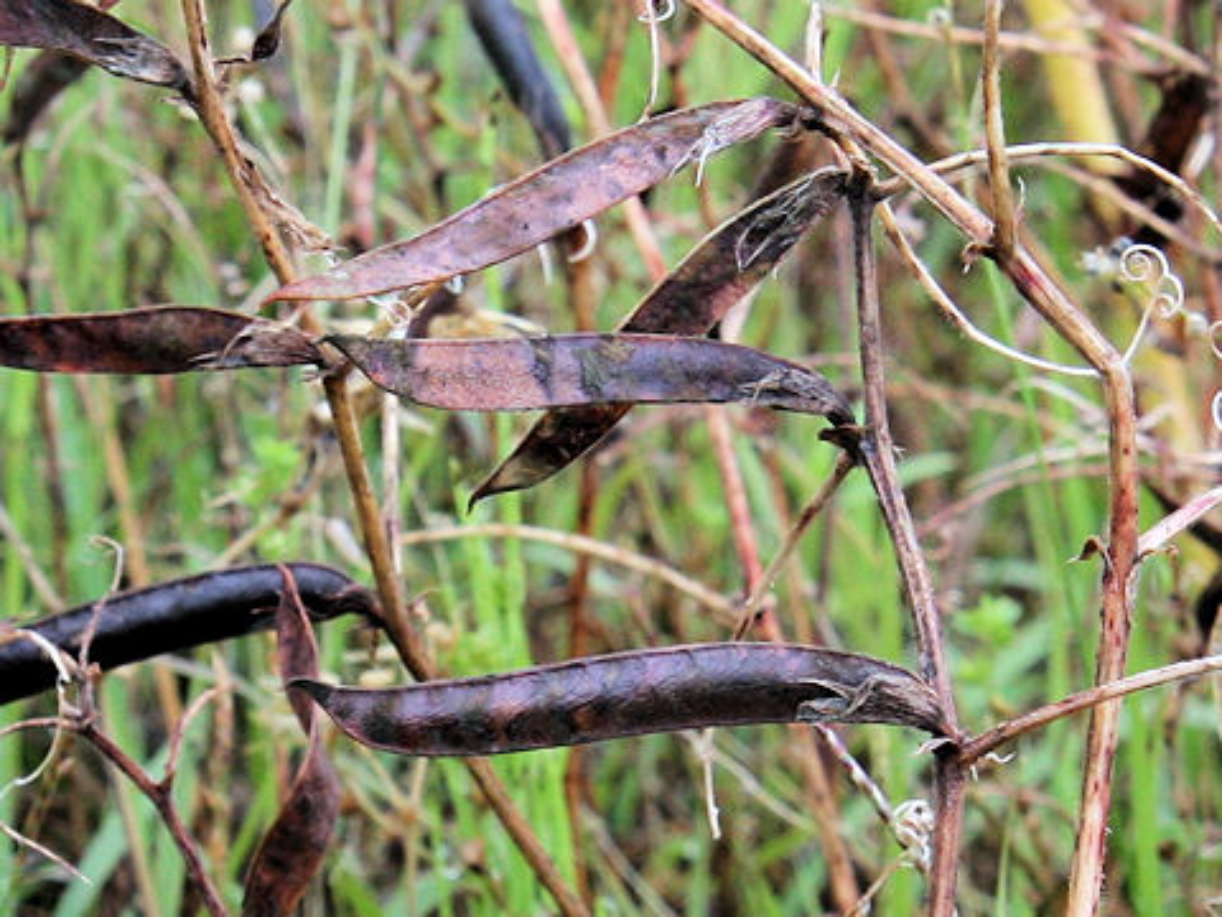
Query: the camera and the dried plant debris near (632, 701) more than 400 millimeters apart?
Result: No
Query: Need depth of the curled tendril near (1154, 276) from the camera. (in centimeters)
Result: 23.4 centimeters
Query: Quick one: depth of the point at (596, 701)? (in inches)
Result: 7.1 inches
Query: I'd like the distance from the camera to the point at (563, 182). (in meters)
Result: 0.183 meters
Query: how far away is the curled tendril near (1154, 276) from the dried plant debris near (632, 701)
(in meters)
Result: 0.079 meters
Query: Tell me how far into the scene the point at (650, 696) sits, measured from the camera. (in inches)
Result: 7.1 inches
